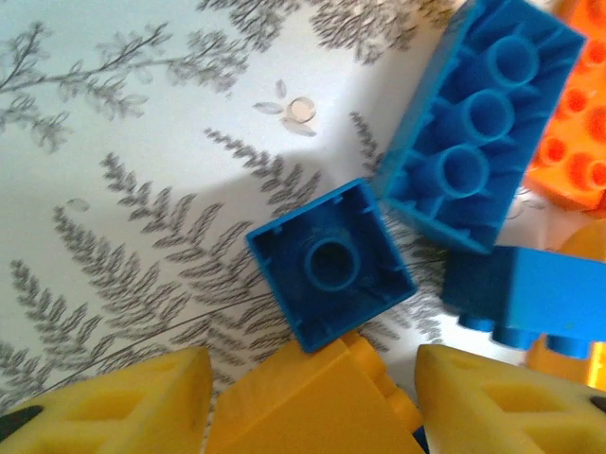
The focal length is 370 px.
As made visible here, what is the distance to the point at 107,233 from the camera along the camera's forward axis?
0.335ft

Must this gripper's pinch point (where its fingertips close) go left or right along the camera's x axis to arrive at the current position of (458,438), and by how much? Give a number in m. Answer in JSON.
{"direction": "right", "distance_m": 0.027}

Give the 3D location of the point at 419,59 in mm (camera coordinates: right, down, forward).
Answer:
(36, -53, 114)

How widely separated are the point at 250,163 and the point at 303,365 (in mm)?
58

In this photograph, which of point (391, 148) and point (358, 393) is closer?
point (358, 393)

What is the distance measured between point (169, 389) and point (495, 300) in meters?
0.076

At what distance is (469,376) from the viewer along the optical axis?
0.072m

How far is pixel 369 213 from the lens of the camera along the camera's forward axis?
9.0 centimetres

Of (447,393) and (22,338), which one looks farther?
(22,338)

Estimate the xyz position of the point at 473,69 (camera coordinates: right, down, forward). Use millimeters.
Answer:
(44, -41, 96)

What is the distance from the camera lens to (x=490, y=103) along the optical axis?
9.4cm

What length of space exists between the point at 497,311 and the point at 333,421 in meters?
0.046

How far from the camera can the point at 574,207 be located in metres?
0.116

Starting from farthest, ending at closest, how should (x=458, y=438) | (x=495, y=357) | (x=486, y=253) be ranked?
(x=495, y=357) > (x=486, y=253) > (x=458, y=438)

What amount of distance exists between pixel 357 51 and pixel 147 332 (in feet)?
0.339

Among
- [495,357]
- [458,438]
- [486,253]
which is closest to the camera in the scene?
[458,438]

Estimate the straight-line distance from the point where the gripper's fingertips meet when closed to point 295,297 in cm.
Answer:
1.7

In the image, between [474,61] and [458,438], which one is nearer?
[458,438]

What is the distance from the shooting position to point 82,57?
0.101 meters

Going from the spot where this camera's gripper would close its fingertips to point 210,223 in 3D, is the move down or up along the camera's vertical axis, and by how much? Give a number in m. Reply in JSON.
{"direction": "up", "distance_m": 0.035}

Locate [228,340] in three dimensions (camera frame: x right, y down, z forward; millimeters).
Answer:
(-22, 32, 106)

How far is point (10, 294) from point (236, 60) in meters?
0.090

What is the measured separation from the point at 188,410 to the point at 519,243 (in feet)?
0.353

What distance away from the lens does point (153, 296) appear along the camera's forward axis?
0.103m

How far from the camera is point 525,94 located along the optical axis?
0.320ft

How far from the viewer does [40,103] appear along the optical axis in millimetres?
100

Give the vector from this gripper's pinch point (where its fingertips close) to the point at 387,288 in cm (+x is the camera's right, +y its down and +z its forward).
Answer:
(1.9, -1.9, 0.1)
